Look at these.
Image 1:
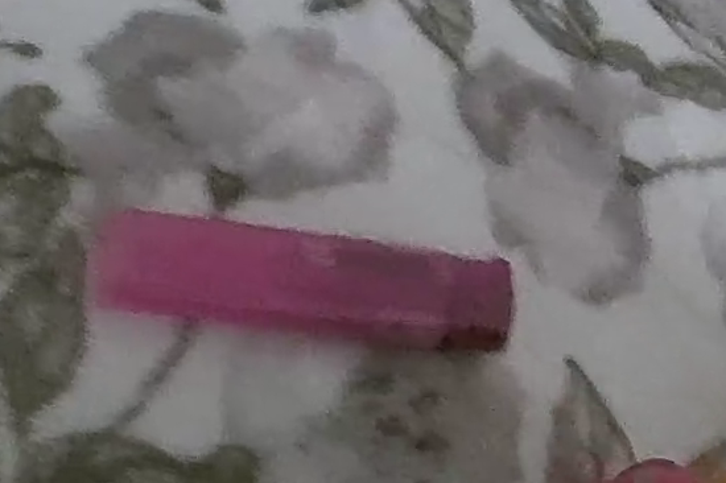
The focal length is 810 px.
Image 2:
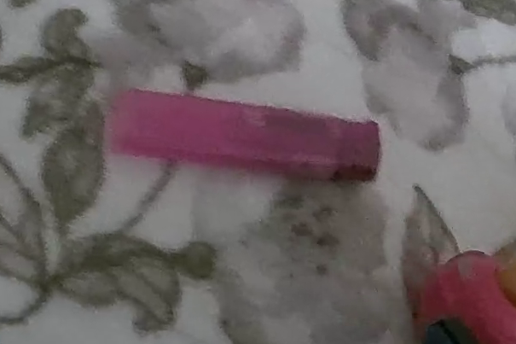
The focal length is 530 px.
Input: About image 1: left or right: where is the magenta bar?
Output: Left.
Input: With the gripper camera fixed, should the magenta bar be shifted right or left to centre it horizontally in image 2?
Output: Right.
